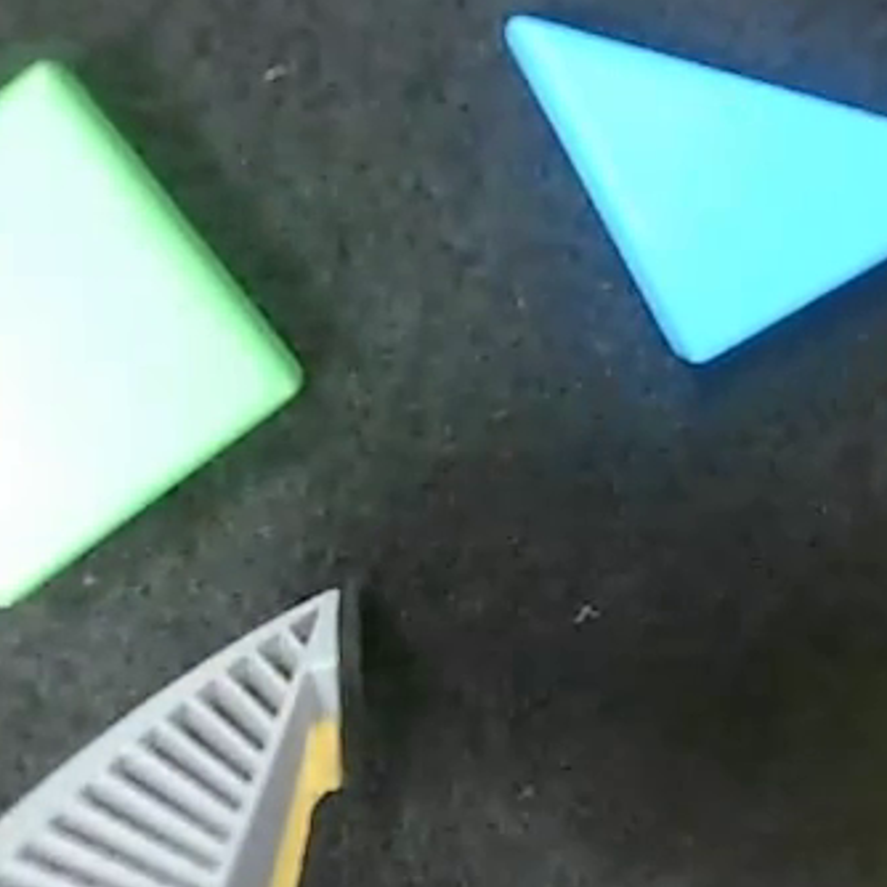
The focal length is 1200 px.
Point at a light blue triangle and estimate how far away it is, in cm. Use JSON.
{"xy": [750, 197], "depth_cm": 10.5}
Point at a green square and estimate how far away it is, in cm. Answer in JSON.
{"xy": [22, 330], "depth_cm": 10.6}
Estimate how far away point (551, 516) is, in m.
0.121
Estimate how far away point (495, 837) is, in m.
0.129
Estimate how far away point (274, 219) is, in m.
0.114
